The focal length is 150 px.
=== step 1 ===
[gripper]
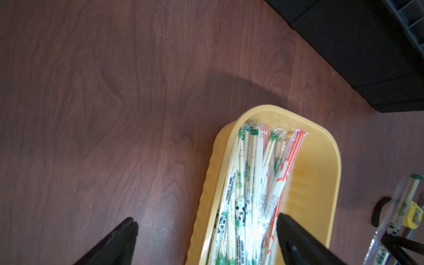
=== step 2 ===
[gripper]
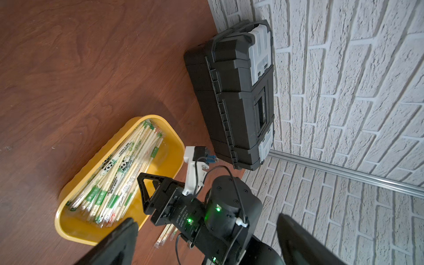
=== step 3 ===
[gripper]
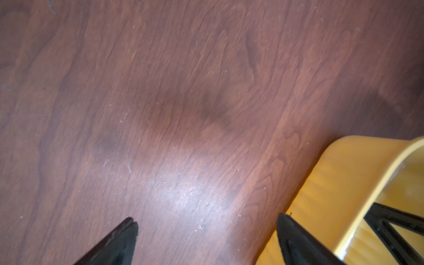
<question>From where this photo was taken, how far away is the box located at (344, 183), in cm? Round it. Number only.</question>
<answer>14</answer>
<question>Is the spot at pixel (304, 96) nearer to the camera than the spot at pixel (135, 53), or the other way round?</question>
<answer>spot at pixel (135, 53)</answer>
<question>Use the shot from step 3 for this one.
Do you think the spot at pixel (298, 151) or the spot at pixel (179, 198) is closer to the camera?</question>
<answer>spot at pixel (179, 198)</answer>
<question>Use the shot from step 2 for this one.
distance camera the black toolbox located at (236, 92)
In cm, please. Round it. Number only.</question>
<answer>37</answer>
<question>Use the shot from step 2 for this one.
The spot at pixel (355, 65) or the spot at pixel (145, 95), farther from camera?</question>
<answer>spot at pixel (355, 65)</answer>
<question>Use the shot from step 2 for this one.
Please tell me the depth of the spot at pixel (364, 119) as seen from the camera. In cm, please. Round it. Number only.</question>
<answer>51</answer>
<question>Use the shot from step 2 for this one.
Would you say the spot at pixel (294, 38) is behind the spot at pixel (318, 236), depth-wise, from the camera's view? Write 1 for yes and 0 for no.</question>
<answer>0</answer>
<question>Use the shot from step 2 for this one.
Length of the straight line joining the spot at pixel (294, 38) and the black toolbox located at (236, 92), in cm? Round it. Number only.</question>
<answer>26</answer>
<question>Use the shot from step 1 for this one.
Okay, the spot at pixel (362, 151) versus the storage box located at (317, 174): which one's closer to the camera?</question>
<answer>storage box located at (317, 174)</answer>
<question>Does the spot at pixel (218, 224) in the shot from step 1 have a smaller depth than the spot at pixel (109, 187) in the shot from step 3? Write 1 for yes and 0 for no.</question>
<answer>0</answer>
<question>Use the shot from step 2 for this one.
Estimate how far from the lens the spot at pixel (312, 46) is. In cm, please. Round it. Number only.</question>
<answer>44</answer>
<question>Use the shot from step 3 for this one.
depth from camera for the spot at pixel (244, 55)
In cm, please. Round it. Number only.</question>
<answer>14</answer>
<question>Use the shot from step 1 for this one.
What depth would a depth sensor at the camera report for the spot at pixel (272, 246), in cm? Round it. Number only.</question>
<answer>20</answer>
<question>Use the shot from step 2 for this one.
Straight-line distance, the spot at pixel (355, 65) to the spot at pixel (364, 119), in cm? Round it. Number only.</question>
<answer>20</answer>
